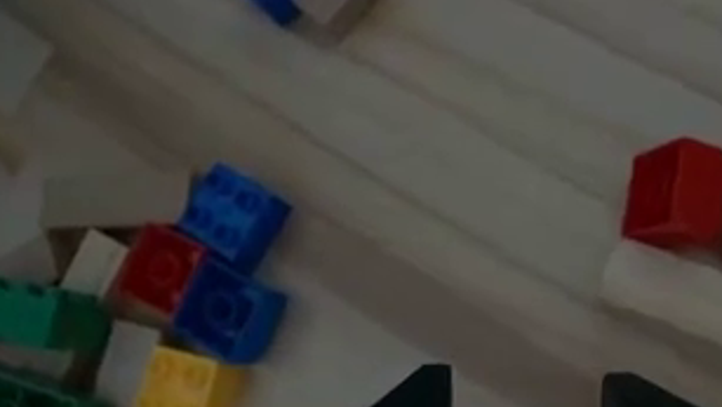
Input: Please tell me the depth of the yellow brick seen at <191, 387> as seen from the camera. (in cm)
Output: ~29.8 centimetres
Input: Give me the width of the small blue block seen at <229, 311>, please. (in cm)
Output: ~3.8 centimetres
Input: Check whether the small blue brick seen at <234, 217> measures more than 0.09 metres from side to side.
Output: no
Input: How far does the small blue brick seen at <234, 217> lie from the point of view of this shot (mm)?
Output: ~311 millimetres
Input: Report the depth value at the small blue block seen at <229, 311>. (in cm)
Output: ~30.4 centimetres
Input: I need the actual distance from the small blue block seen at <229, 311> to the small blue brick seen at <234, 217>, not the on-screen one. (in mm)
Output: ~39 millimetres
